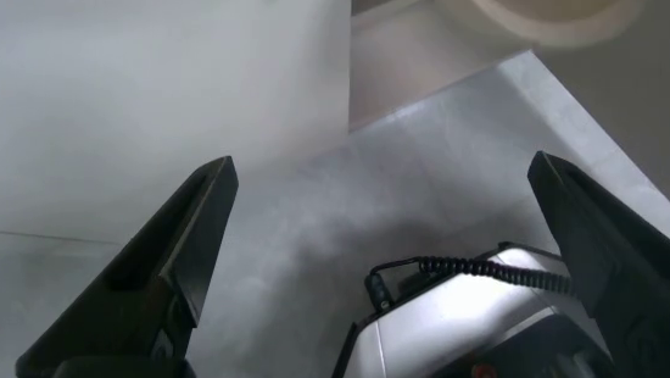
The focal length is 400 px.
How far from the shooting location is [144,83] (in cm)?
30.1

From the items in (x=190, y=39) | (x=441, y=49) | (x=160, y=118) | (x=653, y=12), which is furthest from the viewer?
(x=441, y=49)

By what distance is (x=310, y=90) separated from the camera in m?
0.443

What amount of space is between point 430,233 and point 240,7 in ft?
1.871

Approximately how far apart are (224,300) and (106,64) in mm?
535

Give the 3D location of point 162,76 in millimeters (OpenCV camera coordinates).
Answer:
(-129, -85, 303)

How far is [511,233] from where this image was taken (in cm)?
74.2

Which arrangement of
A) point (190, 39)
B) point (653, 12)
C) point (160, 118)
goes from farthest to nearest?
point (653, 12) → point (160, 118) → point (190, 39)

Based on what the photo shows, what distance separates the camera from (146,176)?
1.472 ft

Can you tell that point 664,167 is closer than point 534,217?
Yes

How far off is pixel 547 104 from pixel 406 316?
565mm

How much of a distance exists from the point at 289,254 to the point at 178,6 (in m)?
0.540

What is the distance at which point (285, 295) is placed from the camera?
72.3cm

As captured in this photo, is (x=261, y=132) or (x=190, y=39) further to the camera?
(x=261, y=132)

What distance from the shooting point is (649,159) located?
0.598 m

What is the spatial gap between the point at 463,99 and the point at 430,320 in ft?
1.580

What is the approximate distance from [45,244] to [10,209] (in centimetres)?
13.1

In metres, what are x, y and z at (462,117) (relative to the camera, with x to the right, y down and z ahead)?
(0.259, -0.145, 0.791)

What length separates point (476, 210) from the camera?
75.3 cm

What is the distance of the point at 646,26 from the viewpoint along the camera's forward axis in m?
0.480

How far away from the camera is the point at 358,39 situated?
683 millimetres

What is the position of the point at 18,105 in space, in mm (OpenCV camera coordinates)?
(-203, -54, 264)

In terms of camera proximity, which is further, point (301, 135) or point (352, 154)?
point (352, 154)
